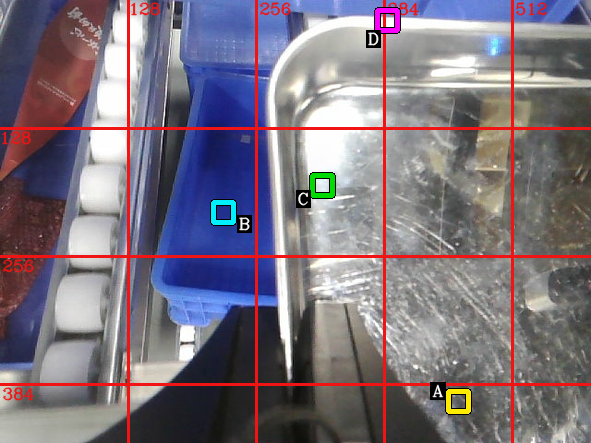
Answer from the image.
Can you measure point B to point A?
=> The estimated distance from point A to point B is 0.698 m.
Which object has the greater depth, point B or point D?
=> Out of point B and point D, the one further from the camera is point B.
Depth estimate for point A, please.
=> Along the camera's viewing axis, point A is 0.152 m out.
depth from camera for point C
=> In camera coordinates, point C has a depth of 0.156 m.
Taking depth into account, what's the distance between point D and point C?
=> The straight-line distance between point D and point C is 0.071 m.
